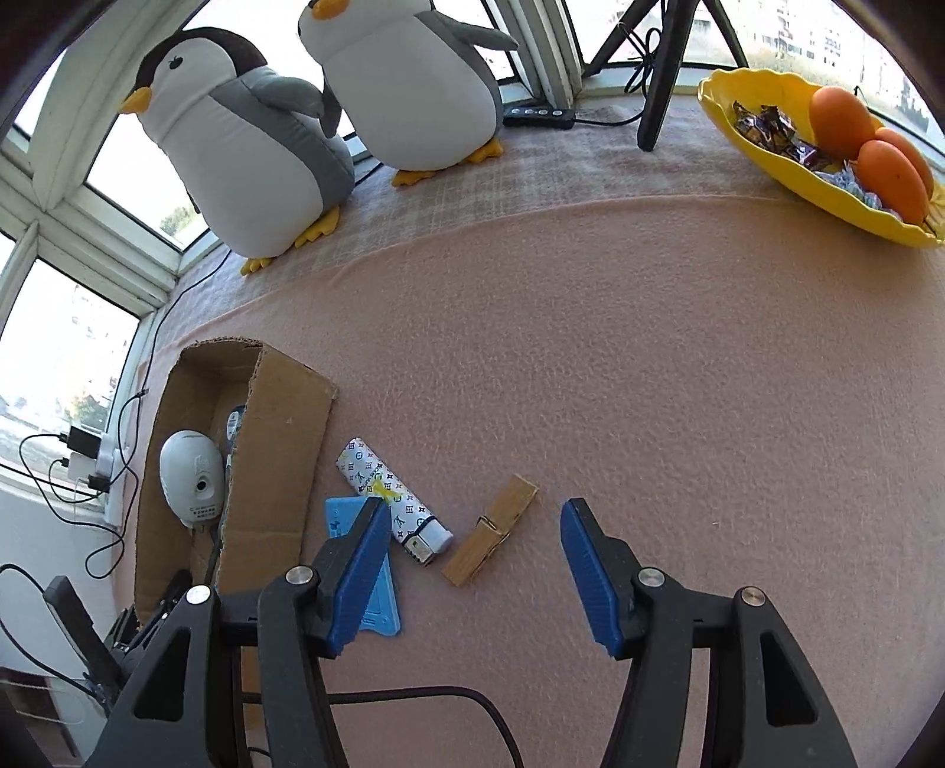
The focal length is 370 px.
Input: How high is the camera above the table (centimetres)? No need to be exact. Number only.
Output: 17
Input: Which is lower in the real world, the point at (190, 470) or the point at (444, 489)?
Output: point at (444, 489)
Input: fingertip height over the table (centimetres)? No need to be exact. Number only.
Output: 4
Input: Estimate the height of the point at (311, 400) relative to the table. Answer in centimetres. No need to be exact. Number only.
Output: 2
